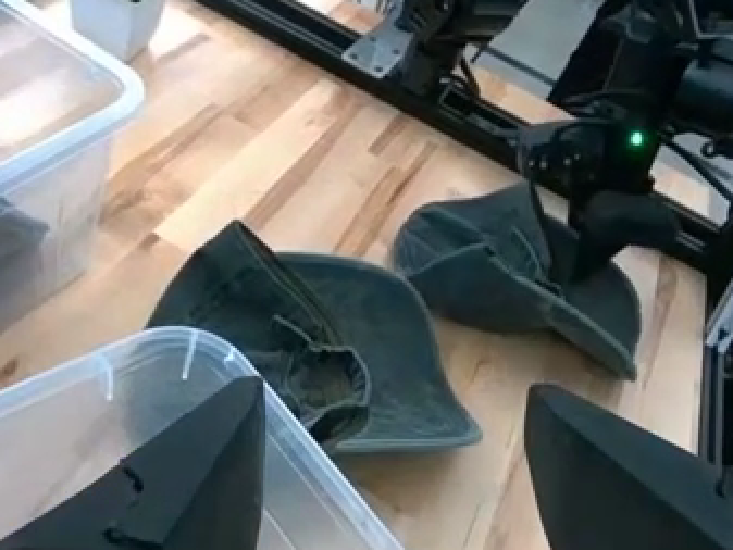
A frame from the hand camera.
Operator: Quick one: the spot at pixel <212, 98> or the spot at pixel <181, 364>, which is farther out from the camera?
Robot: the spot at pixel <212, 98>
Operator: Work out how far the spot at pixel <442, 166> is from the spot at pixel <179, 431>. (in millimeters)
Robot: 659 mm
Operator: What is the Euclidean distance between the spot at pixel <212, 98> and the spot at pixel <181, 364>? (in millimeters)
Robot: 433 mm
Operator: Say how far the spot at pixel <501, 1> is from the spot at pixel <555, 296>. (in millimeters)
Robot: 295 mm
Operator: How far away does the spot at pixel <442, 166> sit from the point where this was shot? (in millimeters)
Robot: 722 mm
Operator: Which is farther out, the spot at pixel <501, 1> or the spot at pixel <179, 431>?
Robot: the spot at pixel <501, 1>
